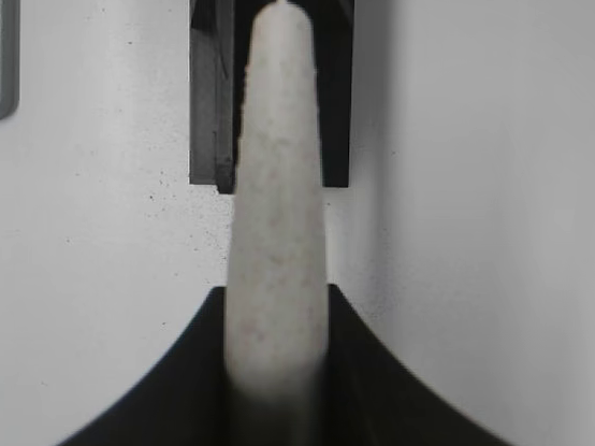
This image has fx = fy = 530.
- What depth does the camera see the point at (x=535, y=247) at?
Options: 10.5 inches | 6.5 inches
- 10.5 inches
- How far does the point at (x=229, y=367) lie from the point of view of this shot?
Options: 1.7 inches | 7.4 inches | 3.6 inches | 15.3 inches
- 3.6 inches
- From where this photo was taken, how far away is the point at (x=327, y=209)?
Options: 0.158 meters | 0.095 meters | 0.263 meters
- 0.263 meters
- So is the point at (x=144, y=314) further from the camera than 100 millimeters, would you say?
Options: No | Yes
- Yes
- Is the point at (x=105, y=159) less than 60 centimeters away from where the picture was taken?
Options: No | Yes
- Yes
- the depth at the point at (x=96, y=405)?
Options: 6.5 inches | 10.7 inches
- 10.7 inches
